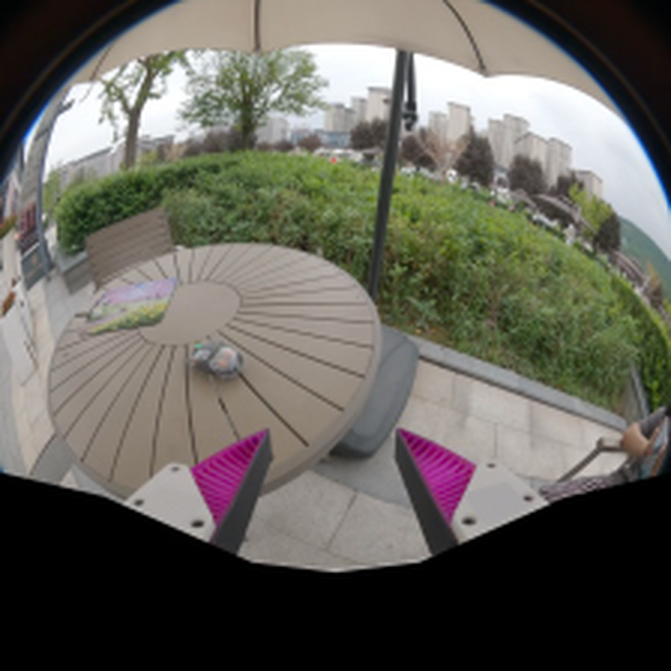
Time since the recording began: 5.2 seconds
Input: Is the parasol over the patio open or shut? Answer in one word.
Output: Open
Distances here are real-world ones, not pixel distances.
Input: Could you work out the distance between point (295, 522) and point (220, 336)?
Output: 93.3 cm.
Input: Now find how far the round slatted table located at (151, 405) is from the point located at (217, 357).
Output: 13.7 cm.
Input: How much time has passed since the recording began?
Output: 5.2 seconds
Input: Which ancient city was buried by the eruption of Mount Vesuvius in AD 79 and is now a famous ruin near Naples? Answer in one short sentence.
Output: The city was Pompeii.
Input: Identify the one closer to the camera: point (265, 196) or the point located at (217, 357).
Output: The point located at (217, 357).
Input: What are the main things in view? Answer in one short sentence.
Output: There is a slatted table with a colourful printed sheet and a small greyish object on it, along with chairs, a parasol, green shrubs, trees and distant tall buildings.
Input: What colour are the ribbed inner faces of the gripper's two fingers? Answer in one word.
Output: Magenta
